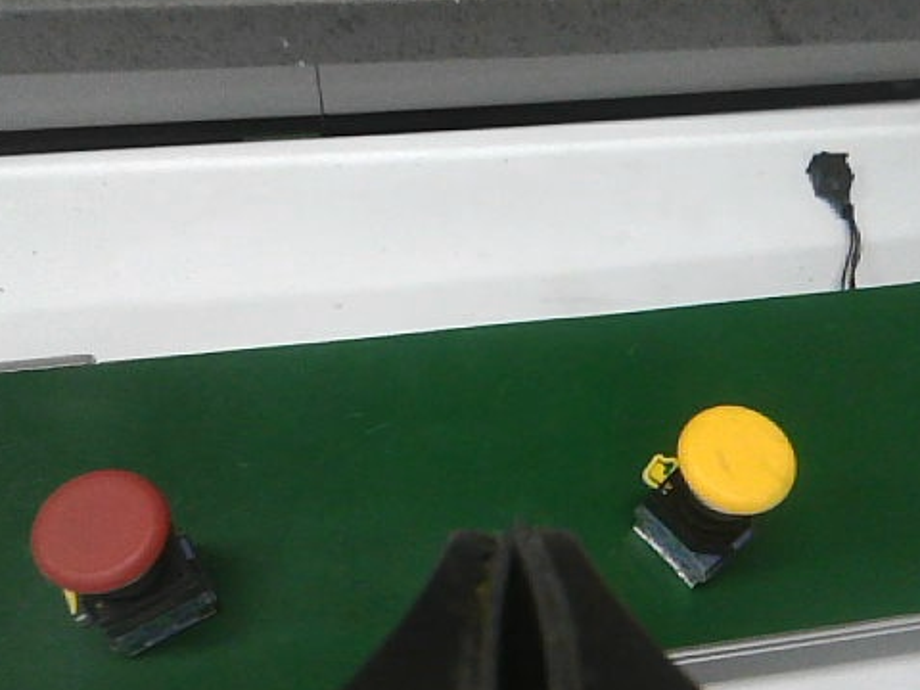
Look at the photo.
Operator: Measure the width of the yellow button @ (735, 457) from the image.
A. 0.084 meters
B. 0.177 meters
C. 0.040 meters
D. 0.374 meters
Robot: C.
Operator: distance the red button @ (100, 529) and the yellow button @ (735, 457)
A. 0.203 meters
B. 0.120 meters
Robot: A.
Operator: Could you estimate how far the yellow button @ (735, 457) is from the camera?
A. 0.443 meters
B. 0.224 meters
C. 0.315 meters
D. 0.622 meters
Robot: C.
